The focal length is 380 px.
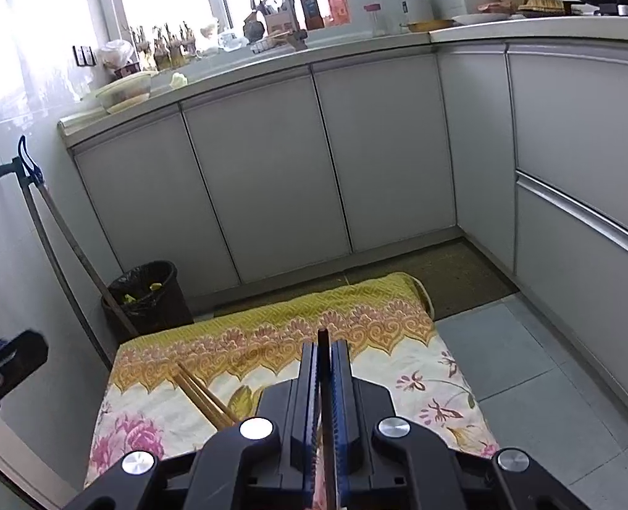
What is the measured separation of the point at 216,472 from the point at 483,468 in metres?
0.057

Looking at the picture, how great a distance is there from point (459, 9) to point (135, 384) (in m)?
1.619

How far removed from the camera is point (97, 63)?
50.29 inches

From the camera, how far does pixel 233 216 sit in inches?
47.38

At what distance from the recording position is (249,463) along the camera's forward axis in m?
0.069

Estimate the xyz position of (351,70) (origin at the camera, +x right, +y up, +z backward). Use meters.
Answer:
(0.110, 0.555, -1.045)

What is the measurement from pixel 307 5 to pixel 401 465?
68.16 inches

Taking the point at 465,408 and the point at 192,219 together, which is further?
the point at 192,219

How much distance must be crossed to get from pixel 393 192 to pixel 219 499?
124.8 cm

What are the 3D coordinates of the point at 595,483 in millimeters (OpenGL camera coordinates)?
(555, -452, -493)

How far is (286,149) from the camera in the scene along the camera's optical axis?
3.709 ft

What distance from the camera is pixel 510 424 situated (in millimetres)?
698

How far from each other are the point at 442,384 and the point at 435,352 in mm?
66

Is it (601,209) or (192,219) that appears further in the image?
(192,219)

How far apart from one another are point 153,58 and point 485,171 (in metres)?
1.421

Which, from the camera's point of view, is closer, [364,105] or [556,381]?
[556,381]

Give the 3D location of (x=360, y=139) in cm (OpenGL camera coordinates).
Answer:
(14.3, 36.0, -114.8)

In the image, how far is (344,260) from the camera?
1340mm

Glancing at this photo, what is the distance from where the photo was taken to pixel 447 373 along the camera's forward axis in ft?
1.658

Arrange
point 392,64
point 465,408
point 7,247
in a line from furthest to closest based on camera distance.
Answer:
point 392,64 > point 7,247 > point 465,408

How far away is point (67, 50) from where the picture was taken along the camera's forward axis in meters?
1.037

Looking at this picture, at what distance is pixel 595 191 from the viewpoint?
0.574 metres

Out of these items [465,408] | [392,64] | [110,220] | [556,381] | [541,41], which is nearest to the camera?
[465,408]
